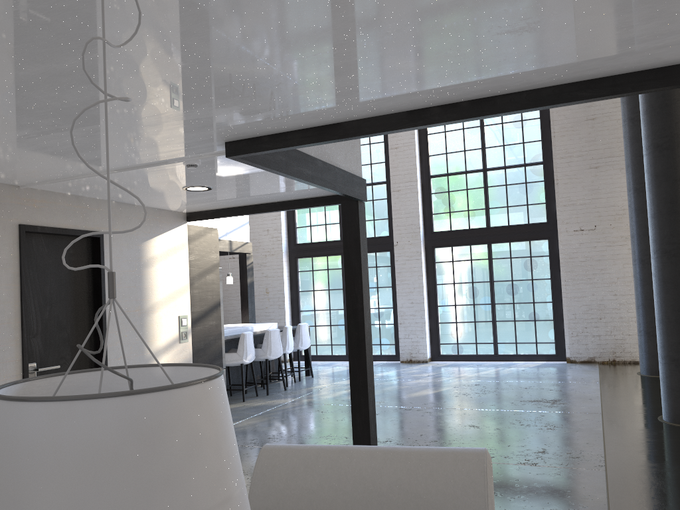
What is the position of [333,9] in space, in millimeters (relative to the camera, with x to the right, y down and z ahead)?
(-19, -754, 1745)

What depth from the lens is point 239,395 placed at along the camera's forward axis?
860 cm

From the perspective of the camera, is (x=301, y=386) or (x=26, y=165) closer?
(x=26, y=165)

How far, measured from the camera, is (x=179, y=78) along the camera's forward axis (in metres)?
2.23

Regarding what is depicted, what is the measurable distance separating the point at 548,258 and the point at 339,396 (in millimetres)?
5004

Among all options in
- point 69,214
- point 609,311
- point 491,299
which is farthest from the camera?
point 491,299

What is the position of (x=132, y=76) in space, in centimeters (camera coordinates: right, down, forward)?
(-77, -70, 219)

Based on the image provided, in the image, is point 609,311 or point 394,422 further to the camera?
point 609,311

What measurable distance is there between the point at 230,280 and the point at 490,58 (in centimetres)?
825

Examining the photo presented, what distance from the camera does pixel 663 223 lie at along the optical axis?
576cm

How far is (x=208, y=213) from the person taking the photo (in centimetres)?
563

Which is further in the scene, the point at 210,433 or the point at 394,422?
the point at 394,422

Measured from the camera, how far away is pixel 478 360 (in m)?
11.1

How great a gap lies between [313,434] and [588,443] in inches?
102

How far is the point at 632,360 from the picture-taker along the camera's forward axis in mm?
9844

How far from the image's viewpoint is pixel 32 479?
725mm

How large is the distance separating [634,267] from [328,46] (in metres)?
8.08

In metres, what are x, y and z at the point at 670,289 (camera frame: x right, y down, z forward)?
(3.21, 0.24, 5.72)

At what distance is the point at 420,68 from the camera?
2252 millimetres

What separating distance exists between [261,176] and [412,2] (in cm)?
254

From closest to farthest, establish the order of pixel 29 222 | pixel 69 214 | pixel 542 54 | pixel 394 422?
pixel 542 54
pixel 29 222
pixel 69 214
pixel 394 422

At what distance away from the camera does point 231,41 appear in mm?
1928

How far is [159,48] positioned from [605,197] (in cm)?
960
